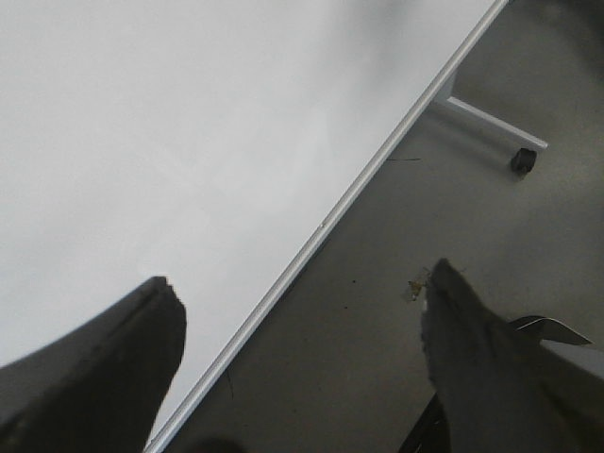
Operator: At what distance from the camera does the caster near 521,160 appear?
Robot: About 112.7 cm.
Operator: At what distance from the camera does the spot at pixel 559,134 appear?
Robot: About 117.0 cm.
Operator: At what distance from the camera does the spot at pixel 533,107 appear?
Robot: About 120.8 cm.
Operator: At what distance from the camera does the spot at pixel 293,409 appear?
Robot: About 97.5 cm.
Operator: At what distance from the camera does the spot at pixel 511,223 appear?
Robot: About 109.7 cm.
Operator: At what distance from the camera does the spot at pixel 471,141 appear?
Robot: About 119.8 cm.
